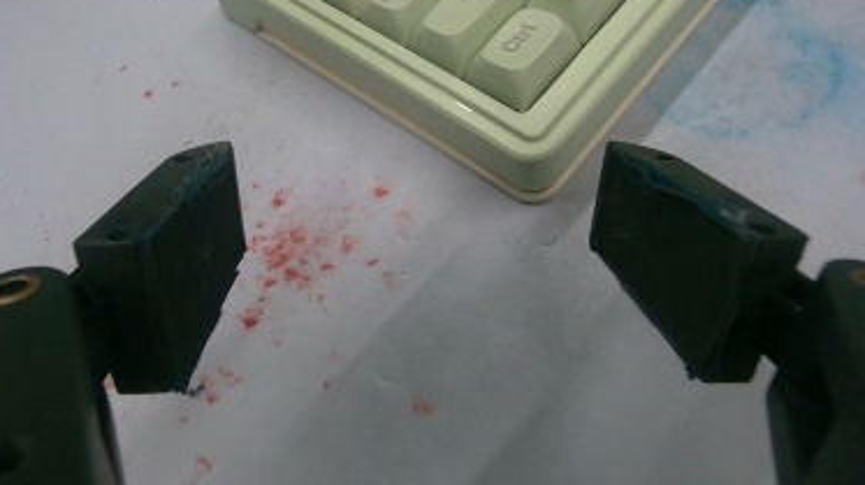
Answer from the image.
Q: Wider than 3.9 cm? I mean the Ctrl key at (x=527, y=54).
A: No.
